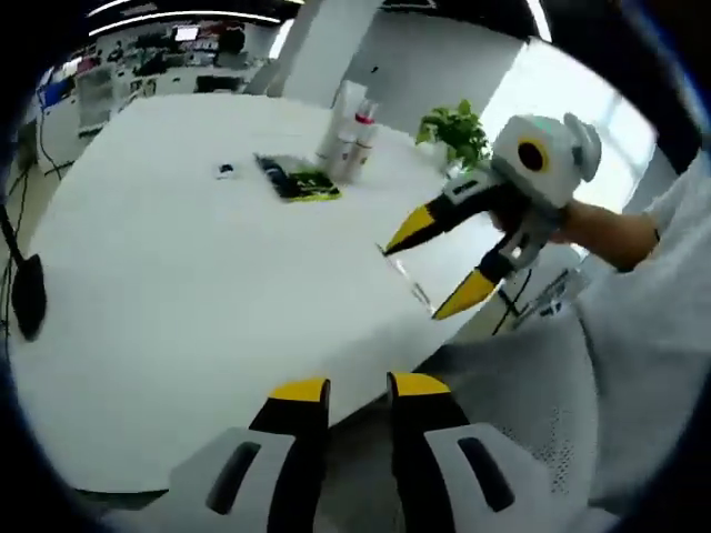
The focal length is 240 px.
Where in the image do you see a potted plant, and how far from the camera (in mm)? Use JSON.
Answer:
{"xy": [458, 129], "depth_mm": 872}

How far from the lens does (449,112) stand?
0.92 metres

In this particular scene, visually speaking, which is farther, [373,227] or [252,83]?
[252,83]

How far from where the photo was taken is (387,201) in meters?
0.46

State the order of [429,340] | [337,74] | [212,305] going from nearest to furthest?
[212,305], [429,340], [337,74]

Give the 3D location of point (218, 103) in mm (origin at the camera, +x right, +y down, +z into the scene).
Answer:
(-481, -554, 549)

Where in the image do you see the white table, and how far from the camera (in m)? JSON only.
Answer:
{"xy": [167, 278], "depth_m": 0.162}

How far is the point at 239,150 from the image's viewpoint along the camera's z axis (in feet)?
1.21

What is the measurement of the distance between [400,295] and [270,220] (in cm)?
18.8

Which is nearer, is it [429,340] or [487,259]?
[487,259]

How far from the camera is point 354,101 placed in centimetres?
34.2

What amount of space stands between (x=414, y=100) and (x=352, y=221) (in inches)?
110.71

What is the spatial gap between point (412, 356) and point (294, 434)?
0.637 ft

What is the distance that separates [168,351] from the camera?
12.6 centimetres

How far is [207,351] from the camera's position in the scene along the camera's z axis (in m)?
0.14

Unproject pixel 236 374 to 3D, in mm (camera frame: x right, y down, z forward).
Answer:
(-93, 81, 146)

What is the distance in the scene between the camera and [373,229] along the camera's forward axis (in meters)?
0.36

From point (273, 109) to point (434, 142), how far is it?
0.81m

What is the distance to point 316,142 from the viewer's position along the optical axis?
54.4cm
